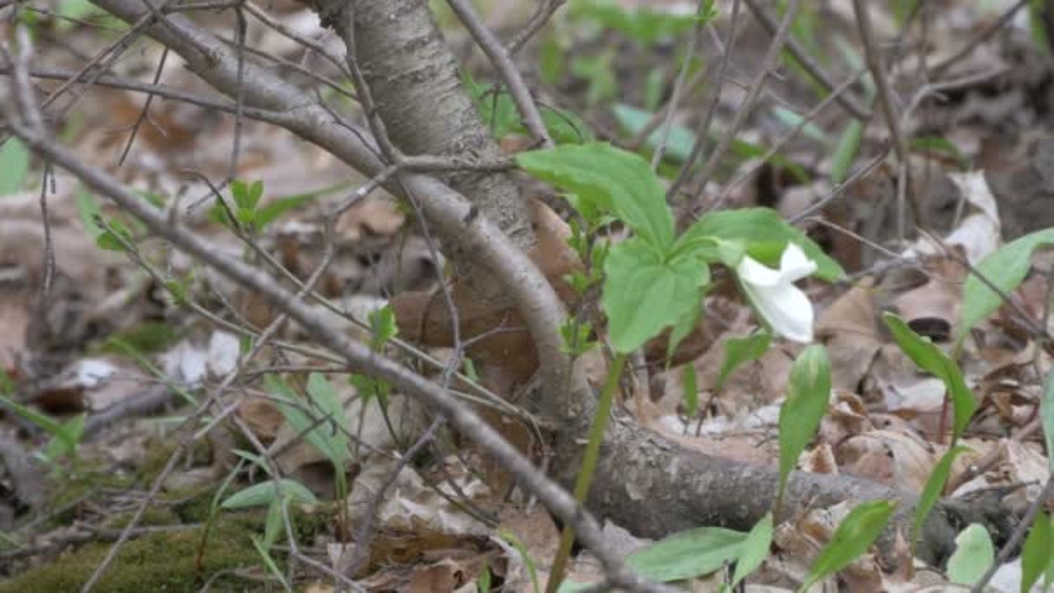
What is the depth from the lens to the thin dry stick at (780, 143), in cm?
410.7
